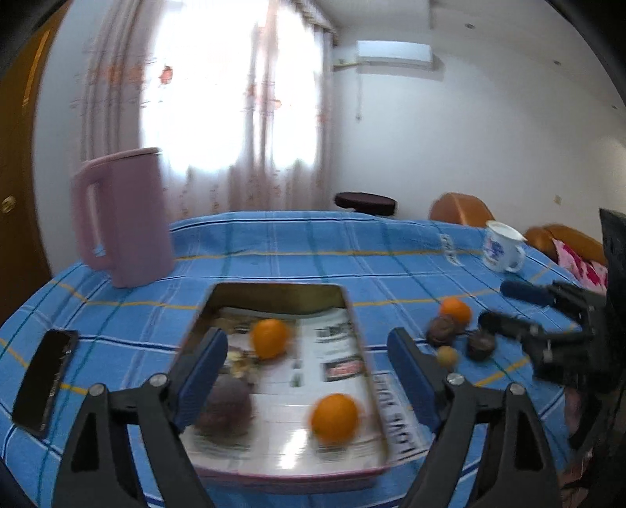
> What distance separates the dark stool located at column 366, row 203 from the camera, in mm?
Roughly 2025 mm.
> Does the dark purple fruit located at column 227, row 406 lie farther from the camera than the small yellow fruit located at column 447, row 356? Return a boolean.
false
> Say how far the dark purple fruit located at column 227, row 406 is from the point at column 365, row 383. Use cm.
Looks like 12.0 cm.
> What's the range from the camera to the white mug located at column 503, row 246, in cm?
Depth: 38.8 cm.
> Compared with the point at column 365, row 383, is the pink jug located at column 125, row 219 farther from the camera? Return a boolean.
true
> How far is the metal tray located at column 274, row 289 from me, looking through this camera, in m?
Around 0.264 m.
